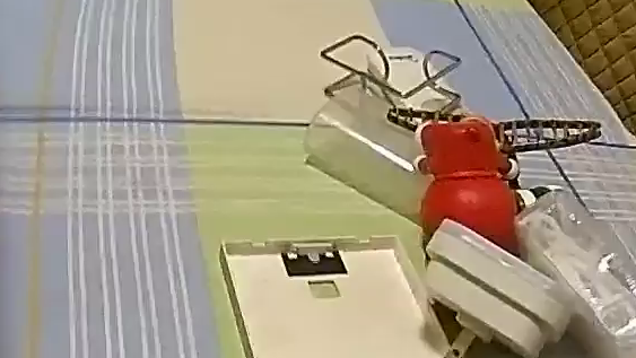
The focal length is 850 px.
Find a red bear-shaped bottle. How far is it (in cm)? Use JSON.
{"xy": [464, 163], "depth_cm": 38.3}
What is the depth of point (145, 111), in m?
0.449
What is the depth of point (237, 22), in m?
0.535
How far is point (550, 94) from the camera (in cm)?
54.3
